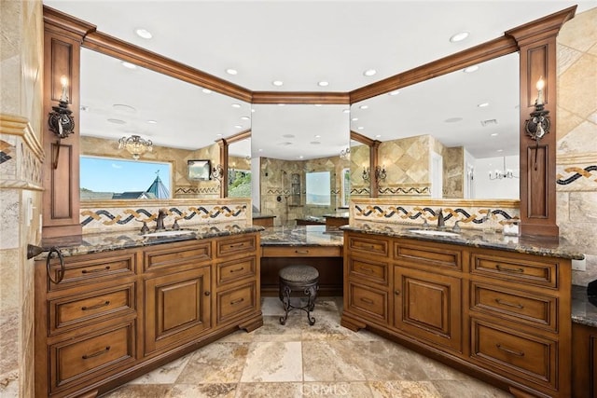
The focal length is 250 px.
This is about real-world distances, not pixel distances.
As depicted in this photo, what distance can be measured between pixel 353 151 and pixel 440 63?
1.25 metres

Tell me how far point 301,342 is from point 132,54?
9.35 feet

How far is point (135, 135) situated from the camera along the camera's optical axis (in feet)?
7.45

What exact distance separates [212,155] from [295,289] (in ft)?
5.47

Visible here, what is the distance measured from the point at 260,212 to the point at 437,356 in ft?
8.58

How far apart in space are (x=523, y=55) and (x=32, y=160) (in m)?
3.26

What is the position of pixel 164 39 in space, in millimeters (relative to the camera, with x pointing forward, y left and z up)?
(2023, 1065, 1269)

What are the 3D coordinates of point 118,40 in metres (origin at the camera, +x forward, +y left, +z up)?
(2.04, 1.45, 1.27)

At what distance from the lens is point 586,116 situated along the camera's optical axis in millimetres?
1778

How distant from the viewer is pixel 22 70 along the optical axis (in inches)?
40.0

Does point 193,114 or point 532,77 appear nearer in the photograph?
point 532,77

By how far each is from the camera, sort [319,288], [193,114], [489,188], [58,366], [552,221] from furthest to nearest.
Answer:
[319,288]
[193,114]
[489,188]
[552,221]
[58,366]

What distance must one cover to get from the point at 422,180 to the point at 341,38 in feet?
4.95

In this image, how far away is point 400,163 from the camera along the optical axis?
9.02 feet

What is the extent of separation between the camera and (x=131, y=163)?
88.2 inches

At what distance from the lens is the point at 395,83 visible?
104 inches

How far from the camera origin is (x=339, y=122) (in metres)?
3.28

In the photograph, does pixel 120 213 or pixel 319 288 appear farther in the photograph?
pixel 319 288

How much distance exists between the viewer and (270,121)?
3359mm

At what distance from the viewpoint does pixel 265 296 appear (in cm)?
318

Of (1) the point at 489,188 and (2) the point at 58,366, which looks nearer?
(2) the point at 58,366

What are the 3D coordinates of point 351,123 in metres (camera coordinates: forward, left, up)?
(3.15, -0.65, 0.94)

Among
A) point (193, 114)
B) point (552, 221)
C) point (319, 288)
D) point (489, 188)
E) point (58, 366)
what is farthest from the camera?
point (319, 288)
